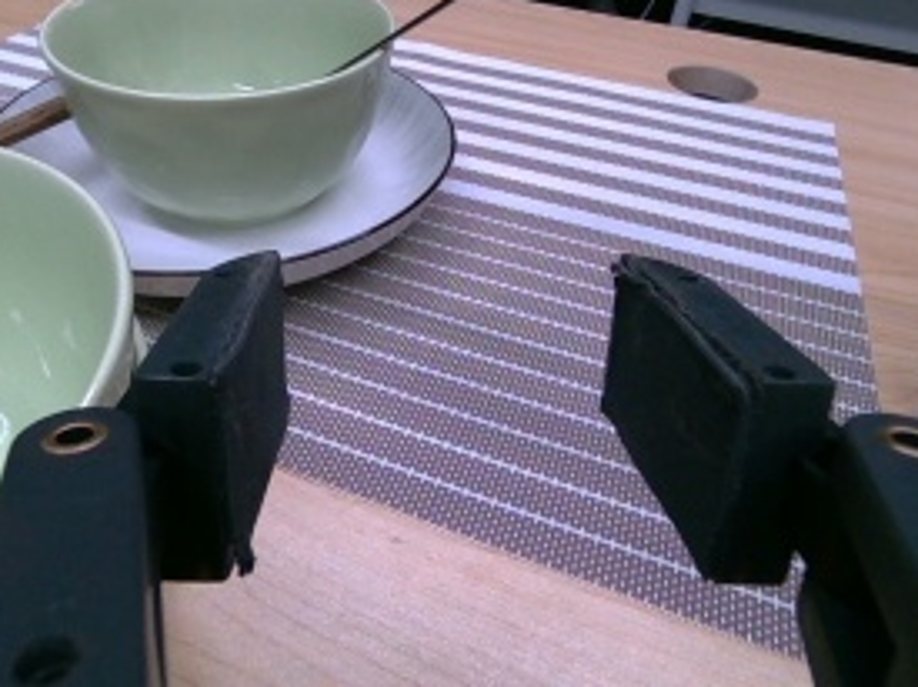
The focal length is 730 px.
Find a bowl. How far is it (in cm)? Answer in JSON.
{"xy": [195, 55], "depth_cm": 30.5}
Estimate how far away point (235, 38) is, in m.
0.31
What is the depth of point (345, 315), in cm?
24.6
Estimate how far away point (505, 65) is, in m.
0.41
